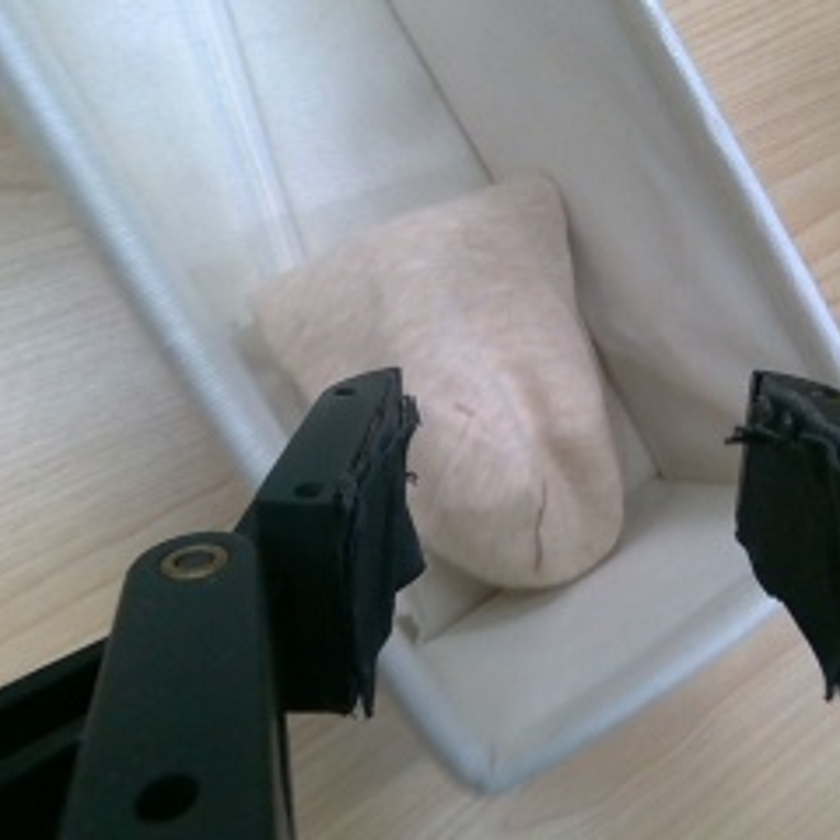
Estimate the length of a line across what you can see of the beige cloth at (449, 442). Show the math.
Physical span ≈ 9.1 cm
Edges: (399, 222), (481, 580)
Span in the image = √((481 − 399)² + (580 − 222)²) = 367 px
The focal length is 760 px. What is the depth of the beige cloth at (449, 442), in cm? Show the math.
Depth = focal length × physical span / span in the image = 760 × 9.1 / 367 = 18.8 cm
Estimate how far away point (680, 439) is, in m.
0.210
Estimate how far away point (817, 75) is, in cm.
28.6
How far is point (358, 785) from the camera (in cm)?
21.1
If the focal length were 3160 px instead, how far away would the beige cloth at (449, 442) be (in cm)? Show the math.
Depth = focal length × physical span / span in the image = 3160 × 9.1 / 367 = 78.4 cm
